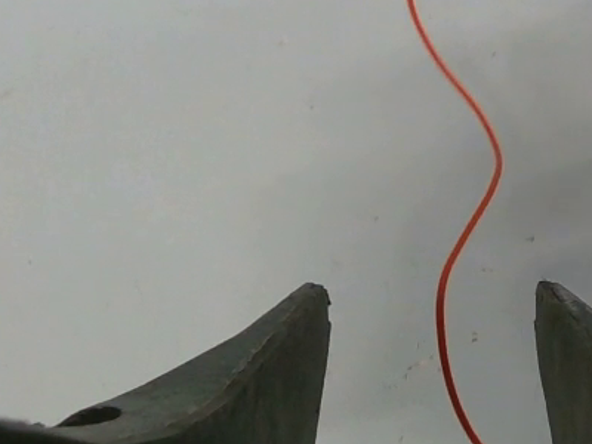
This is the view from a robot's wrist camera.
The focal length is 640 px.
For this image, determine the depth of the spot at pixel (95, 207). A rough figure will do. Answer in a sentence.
From the viewpoint of this photo, the spot at pixel (95, 207) is 24 centimeters away.
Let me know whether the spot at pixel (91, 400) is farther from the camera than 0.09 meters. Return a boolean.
True
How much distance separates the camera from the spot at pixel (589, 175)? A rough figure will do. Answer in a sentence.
From the viewpoint of this photo, the spot at pixel (589, 175) is 21 centimeters away.
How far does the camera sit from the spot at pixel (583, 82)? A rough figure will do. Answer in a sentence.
From the lens, the spot at pixel (583, 82) is about 21 centimeters away.
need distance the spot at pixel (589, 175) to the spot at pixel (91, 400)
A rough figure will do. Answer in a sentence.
The estimated distance from the spot at pixel (91, 400) to the spot at pixel (589, 175) is 18 centimeters.
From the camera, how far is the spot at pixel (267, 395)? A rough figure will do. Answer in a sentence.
The camera sees the spot at pixel (267, 395) at a depth of 10 centimeters.
